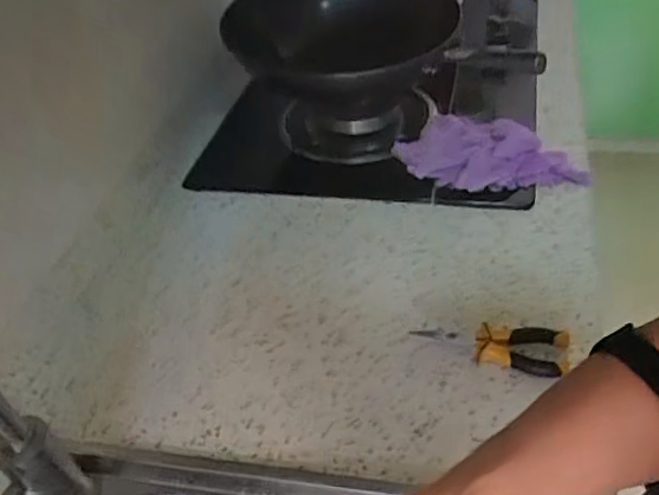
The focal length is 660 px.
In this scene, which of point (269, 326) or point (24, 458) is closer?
point (24, 458)

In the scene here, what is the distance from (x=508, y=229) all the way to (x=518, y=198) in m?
0.053

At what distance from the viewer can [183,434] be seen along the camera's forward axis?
62.0 cm

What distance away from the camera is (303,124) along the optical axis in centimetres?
92.0

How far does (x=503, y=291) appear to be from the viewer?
0.699 metres

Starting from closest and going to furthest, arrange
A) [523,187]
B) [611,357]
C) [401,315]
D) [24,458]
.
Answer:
[611,357] < [24,458] < [401,315] < [523,187]

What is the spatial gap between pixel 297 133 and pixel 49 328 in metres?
0.412

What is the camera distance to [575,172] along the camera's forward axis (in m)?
0.836

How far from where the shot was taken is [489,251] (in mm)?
750

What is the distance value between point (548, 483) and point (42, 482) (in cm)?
40.0

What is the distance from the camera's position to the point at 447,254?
2.466 feet

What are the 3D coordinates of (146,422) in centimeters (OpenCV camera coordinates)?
(-17.4, 16.6, 64.1)

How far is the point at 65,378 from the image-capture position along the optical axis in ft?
2.255

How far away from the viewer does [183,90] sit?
0.952m

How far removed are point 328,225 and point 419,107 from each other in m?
0.238

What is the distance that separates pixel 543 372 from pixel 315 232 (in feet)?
1.075

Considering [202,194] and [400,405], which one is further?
[202,194]

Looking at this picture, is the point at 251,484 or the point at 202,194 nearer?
the point at 251,484

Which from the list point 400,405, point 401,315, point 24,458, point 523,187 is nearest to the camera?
point 24,458

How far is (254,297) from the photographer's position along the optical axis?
2.430 feet

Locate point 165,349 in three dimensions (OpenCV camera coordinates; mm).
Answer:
(-169, 106, 693)

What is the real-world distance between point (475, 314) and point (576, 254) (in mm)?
150

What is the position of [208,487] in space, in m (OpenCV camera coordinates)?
(-0.106, 0.211, 0.587)
